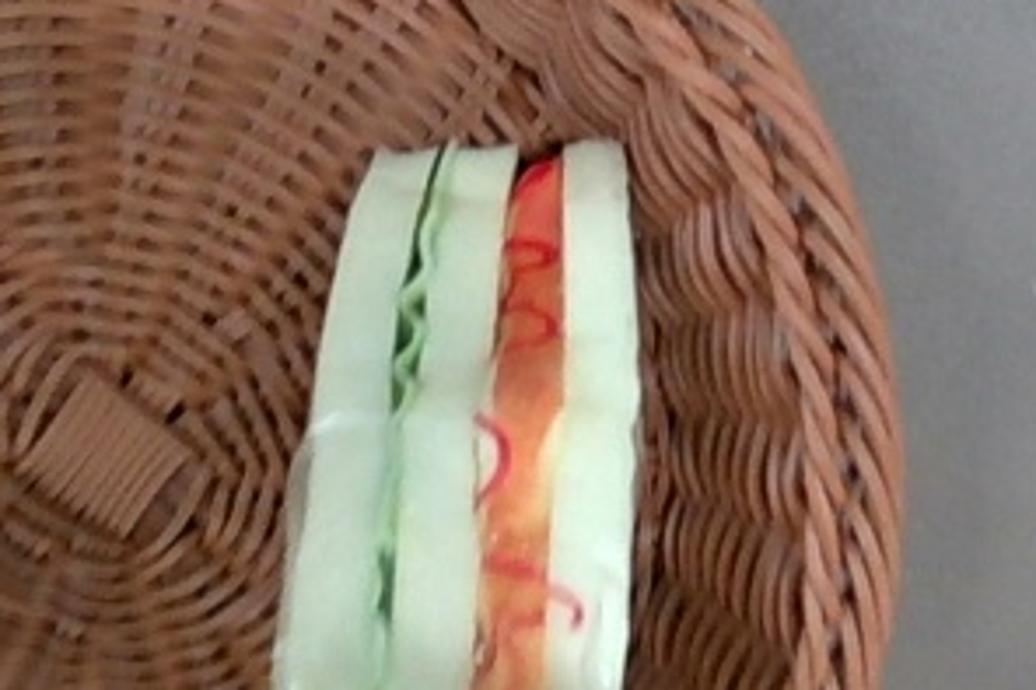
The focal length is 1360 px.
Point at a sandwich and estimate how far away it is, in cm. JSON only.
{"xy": [449, 642], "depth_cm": 19.2}
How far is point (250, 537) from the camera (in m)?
0.273
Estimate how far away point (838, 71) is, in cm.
25.2
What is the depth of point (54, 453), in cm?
27.1
